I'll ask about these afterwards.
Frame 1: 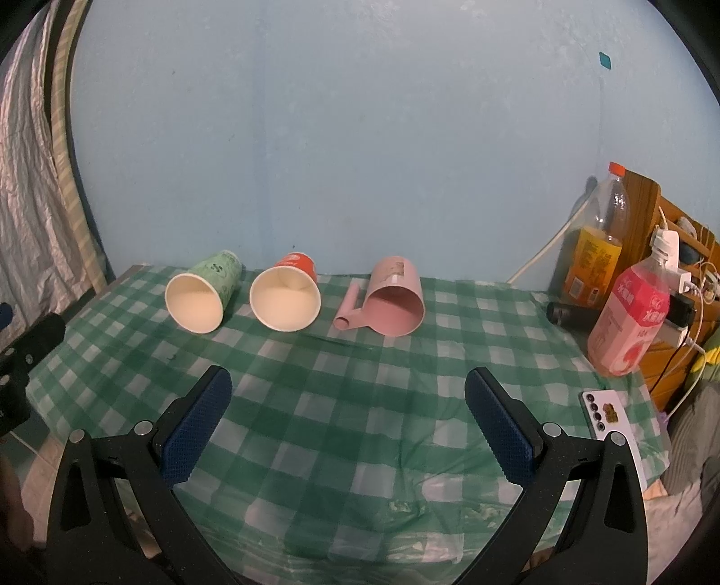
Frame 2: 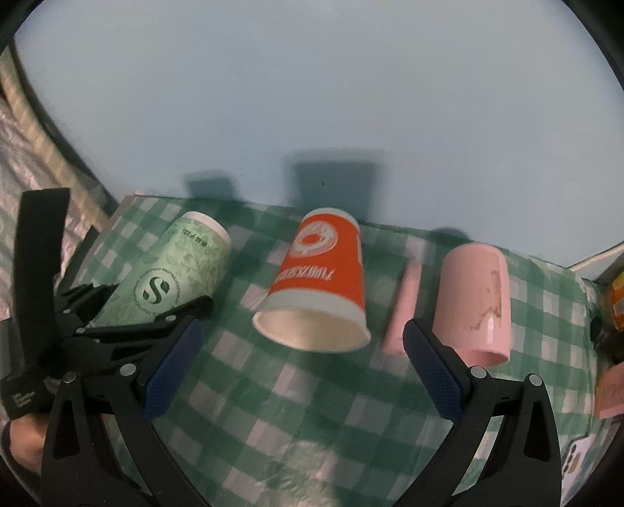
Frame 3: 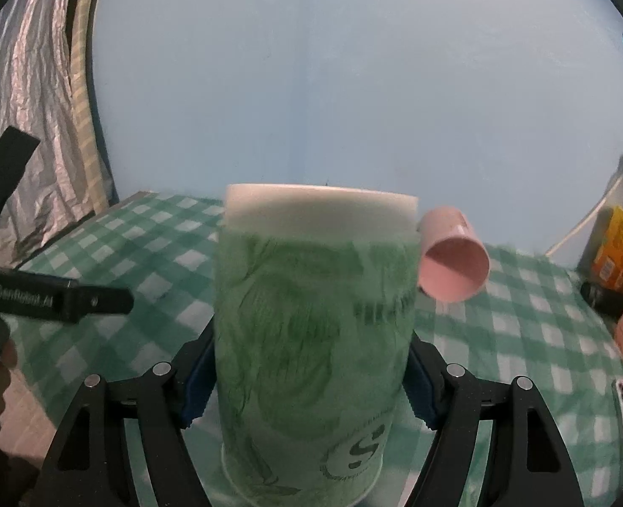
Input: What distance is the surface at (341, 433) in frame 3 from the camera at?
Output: 0.068 m
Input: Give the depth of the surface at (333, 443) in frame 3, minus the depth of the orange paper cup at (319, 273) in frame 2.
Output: -0.093 m
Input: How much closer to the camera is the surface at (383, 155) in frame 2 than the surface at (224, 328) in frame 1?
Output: 0.152 m
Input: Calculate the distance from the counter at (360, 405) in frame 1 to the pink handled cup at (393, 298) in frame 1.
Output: 0.170 m
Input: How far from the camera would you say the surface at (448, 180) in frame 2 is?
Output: 0.186 m
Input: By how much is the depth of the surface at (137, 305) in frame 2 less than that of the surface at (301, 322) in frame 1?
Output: 0.213 m
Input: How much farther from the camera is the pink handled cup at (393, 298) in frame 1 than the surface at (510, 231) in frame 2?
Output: 0.186 m
